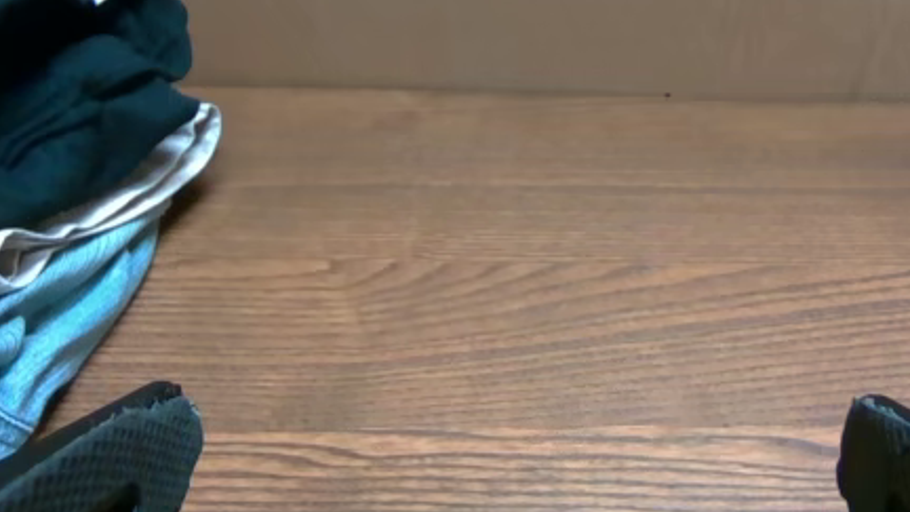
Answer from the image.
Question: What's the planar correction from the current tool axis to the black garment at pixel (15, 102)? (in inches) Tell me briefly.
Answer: Move 9.1 in to the left and 1.3 in down.

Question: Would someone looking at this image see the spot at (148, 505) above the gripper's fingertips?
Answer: No.

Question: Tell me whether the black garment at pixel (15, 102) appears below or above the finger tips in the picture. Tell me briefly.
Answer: In the picture, the black garment at pixel (15, 102) is above the finger tips.

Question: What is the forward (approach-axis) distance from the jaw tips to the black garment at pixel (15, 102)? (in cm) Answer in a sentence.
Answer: The gripper's remaining advance to be level with the black garment at pixel (15, 102) is 22.3 cm.

